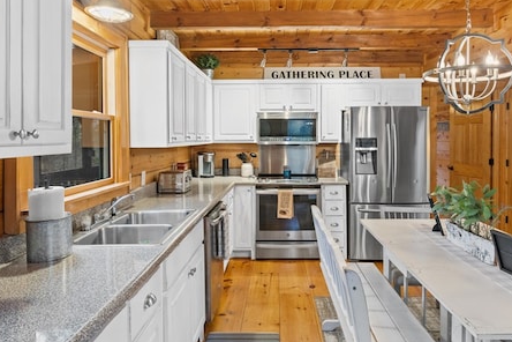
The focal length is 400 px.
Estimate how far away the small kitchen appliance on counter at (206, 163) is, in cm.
486.3
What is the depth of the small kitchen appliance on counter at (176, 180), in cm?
357.2
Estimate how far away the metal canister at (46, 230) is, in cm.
159.5
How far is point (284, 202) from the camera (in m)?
4.328
